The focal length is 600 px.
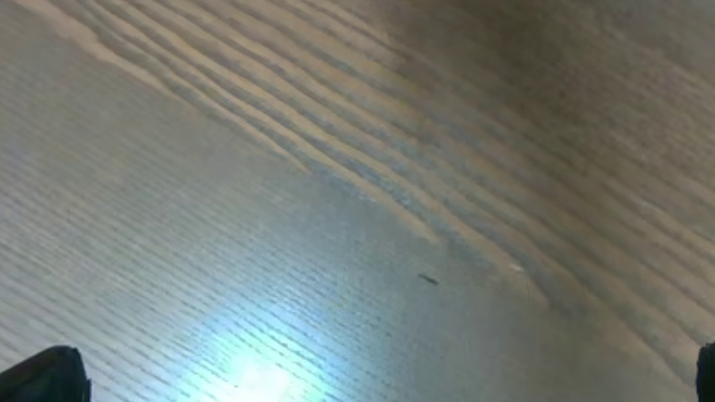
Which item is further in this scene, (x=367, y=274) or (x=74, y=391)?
(x=367, y=274)

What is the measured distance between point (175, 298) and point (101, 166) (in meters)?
0.075

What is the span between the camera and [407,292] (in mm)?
301

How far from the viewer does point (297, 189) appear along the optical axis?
0.993 feet

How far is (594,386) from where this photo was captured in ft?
0.977

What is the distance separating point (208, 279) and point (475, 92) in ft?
0.536

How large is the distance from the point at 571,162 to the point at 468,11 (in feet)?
0.307

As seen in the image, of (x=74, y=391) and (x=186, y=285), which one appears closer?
(x=74, y=391)

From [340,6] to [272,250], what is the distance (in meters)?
0.128

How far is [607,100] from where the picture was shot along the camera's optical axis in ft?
0.964

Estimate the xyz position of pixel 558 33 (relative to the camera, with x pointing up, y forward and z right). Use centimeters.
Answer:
(8.6, 29.4, 10.4)

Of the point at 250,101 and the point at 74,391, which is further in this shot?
the point at 250,101

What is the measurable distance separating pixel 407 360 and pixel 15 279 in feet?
0.647

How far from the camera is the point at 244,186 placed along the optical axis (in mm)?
304

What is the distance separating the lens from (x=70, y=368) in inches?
3.79

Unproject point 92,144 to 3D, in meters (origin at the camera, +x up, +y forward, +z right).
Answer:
(0.029, 0.307, -0.131)

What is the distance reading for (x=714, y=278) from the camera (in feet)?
0.963

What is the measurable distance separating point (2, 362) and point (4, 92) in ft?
0.435

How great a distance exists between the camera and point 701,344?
295 millimetres

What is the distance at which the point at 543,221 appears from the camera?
297mm

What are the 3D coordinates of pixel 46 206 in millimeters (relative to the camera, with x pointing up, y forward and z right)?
(-2, 309, -153)
